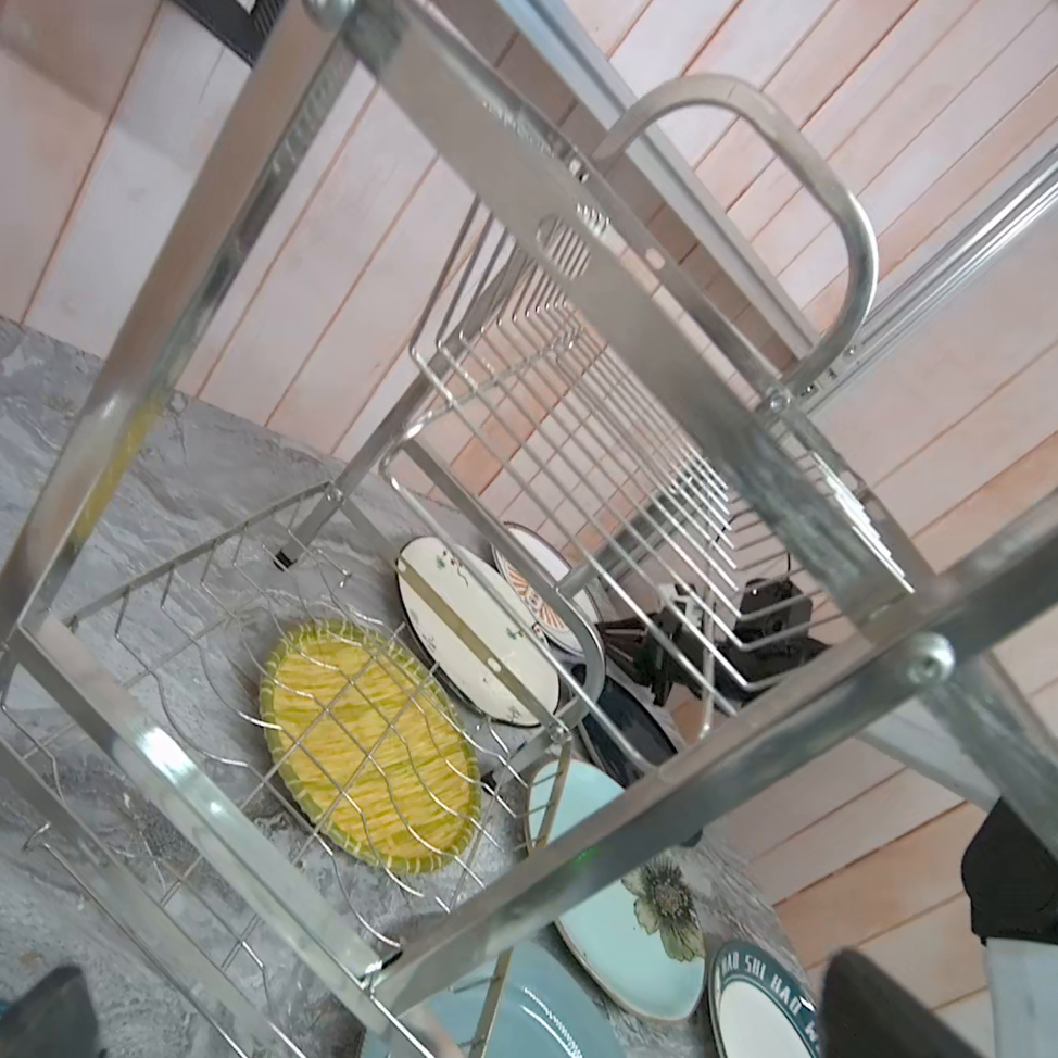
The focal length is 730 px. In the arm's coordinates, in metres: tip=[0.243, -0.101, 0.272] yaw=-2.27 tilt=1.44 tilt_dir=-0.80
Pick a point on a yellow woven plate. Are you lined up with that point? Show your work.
Yellow woven plate: at (372, 748)
Going straight down, the gripper lands: below the picture
Gap right in the picture ≈ 0.129 m
Gap up in the picture ≈ 0.290 m
Picture right, in the arm's axes = (cos(yaw), sin(yaw)) = (cos(-2.27), sin(-2.27)) = (-0.644, -0.765)
Picture up, in the arm's axes = (-sin(yaw), cos(yaw)) = (0.765, -0.644)
Move = gap right * picture right + gap up * picture up = 0.129 * (-0.644, -0.765) + 0.290 * (0.765, -0.644) = (0.139, -0.285) m
New position = tip + move = (0.243, -0.101) + (0.139, -0.285) = (0.382, -0.386) m
Distance to move = sqrt(0.139^2 + (-0.285)^2) = 0.317 m
Lined up (within 0.02 m)? 0.317 >= 0.02, so no
